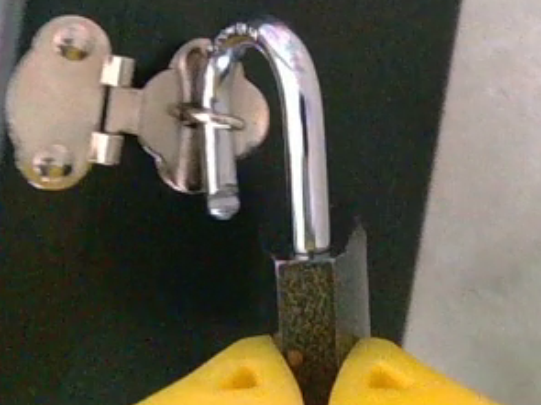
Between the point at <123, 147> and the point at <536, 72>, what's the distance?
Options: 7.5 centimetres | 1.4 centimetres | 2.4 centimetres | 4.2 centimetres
7.5 centimetres
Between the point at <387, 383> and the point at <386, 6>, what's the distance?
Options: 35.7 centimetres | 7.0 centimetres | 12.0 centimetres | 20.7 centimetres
7.0 centimetres
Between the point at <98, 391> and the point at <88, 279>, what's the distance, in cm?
1.6 centimetres.
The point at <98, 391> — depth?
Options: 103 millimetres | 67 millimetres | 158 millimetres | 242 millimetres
103 millimetres
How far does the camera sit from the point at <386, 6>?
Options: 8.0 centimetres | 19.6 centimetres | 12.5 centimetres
12.5 centimetres
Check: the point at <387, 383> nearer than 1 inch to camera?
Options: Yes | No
No
